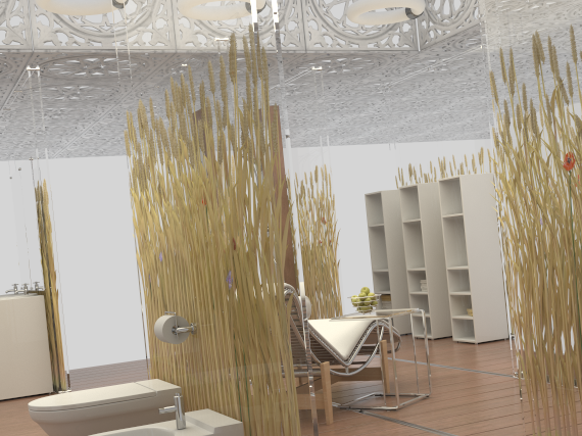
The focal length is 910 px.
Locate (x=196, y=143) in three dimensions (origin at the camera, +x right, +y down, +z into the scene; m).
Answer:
(-0.36, -0.28, 3.45)

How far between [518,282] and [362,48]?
542cm

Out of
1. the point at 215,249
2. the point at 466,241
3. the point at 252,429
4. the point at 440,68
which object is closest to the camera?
the point at 252,429

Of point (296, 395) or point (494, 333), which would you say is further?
point (494, 333)

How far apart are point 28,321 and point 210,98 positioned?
180 inches

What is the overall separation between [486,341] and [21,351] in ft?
12.9

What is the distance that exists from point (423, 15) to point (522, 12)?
5.49 meters

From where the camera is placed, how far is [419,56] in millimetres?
9197

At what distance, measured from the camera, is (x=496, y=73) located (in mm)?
3754

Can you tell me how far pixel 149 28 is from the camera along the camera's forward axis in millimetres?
3919

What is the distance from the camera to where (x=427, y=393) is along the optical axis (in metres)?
5.59

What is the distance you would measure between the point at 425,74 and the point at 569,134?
5.58m

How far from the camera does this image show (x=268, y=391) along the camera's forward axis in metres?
2.97

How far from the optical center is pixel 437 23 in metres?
8.71

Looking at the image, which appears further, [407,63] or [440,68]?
[407,63]

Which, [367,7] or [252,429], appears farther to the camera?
[367,7]

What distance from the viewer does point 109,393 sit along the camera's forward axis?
3.92 m

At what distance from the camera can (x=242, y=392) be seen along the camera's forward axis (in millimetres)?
3196

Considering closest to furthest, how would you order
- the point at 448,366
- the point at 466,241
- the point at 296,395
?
the point at 296,395, the point at 448,366, the point at 466,241

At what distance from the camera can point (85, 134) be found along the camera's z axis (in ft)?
40.8

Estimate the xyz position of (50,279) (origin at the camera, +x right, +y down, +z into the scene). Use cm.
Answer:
(-189, 48, 716)

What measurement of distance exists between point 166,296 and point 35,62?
15.0ft

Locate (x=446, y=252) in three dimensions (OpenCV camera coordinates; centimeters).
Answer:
(140, 31, 809)
